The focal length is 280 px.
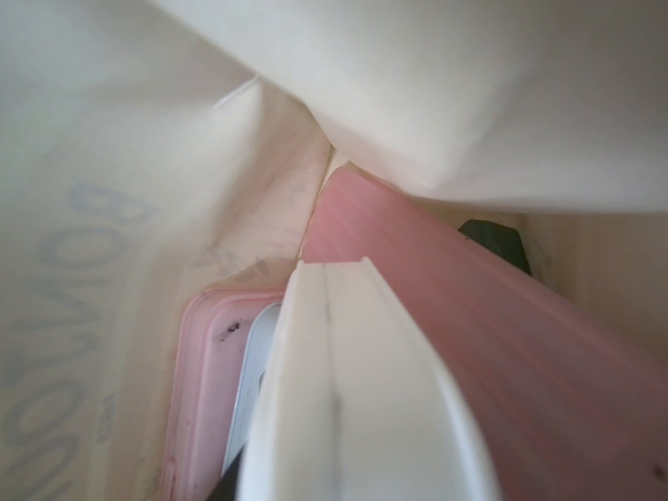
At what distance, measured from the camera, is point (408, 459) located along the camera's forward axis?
0.189ft

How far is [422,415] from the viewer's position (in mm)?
65

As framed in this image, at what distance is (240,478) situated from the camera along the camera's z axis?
0.06 meters

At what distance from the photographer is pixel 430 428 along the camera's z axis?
0.205ft

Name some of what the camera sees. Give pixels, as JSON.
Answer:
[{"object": "white pencil case", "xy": [363, 391]}]
